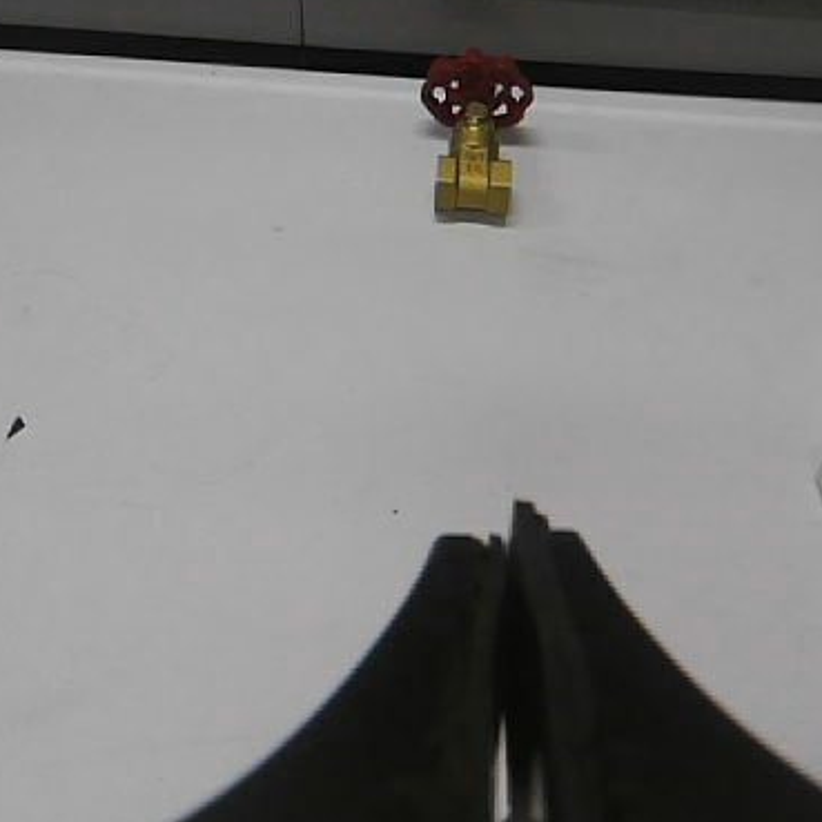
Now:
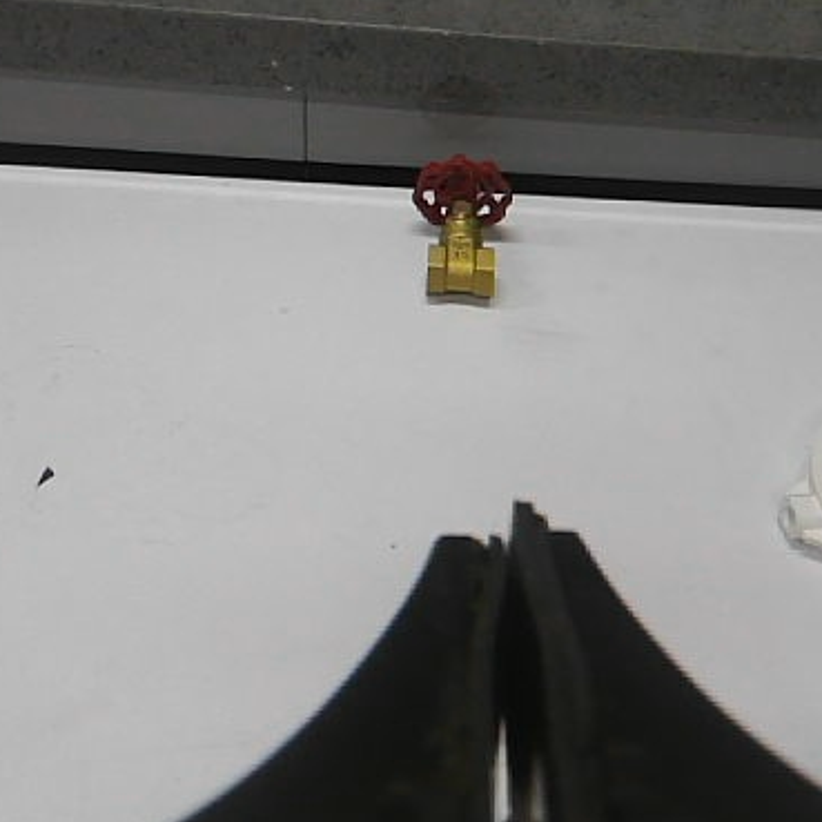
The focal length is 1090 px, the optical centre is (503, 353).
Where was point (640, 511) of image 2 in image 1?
[666, 473]
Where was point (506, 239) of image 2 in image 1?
[526, 143]
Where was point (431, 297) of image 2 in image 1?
[440, 214]
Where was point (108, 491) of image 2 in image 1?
[83, 447]
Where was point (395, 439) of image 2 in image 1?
[399, 386]
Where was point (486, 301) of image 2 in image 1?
[502, 220]
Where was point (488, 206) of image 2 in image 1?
[506, 104]
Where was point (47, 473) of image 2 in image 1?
[18, 424]
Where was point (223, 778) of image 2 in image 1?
[210, 782]
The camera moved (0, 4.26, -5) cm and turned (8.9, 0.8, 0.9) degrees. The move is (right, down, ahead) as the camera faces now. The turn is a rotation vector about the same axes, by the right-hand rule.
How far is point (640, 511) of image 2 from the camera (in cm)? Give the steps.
In image 1: (666, 473)
Lens distortion: small
With the camera's turn undone = (666, 473) rotated by (-8.9, -0.8, -0.9) degrees = (658, 646)
Parallax in y = 646 - 511 = 135 px
Pixels from centre = 646 - 353 = 293 px
Depth = (focal length * move down - pixels from centre * move ahead) / parallax = (1090 * 4.26 - 293 * (-5)) / 135 = (4643.4 - (-1465)) / 135 = 6108.4 / 135 = 45.2 cm
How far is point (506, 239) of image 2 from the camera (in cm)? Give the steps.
In image 1: (526, 143)
Lens distortion: small
With the camera's turn undone = (526, 143) rotated by (-8.9, -0.8, -0.9) degrees = (509, 315)
Parallax in y = 315 - 239 = 76 px
Pixels from centre = 315 - 353 = -38 px
Depth = (focal length * move down - pixels from centre * move ahead) / parallax = (1090 * 4.26 - (-38) * (-5)) / 76 = (4643.4 - 190) / 76 = 4453.4 / 76 = 58.6 cm
